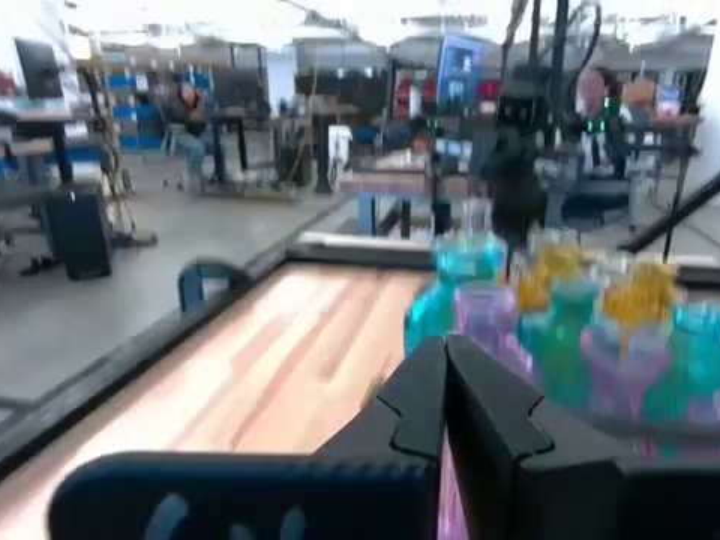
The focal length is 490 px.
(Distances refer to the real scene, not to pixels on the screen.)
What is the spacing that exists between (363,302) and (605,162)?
61.53 inches

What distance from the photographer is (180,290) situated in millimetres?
709

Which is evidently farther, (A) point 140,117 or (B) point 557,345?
(A) point 140,117

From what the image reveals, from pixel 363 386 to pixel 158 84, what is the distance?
572.9cm

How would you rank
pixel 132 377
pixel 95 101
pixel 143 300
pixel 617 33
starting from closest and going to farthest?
pixel 132 377, pixel 143 300, pixel 617 33, pixel 95 101

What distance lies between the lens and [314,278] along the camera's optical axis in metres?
0.765

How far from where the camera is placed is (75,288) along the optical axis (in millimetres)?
3327

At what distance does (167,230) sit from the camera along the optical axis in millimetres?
4621

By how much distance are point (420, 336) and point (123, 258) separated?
405.1cm

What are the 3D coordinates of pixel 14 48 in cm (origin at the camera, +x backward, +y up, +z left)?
(-371.6, 159.2, 247.3)

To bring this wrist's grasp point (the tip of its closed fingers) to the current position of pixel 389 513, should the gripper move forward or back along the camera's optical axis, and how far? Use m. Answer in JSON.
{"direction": "back", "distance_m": 0.072}

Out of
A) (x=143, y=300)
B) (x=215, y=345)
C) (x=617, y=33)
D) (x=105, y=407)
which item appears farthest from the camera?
(x=617, y=33)

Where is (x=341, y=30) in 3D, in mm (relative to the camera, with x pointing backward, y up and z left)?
(-5126, 2506, 185)

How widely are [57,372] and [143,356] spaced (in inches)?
83.83

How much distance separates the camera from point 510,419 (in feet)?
0.215

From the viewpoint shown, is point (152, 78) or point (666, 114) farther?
point (152, 78)

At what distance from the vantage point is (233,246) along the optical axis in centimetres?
403.7

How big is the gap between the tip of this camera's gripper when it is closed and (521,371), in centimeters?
12.7

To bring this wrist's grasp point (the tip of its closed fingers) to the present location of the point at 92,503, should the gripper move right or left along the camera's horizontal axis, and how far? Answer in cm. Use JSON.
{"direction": "left", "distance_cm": 3.9}

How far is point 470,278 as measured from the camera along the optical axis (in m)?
0.279

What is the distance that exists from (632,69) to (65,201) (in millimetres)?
5001

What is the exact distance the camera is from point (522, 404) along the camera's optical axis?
7.0cm

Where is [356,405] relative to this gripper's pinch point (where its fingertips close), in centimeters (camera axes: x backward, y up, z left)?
(-33.1, -10.2, 2.3)

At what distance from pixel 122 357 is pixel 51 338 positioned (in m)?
2.516

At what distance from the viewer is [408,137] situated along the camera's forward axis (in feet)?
9.081

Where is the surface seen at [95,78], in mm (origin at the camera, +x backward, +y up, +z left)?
(-4975, 1869, 2571)
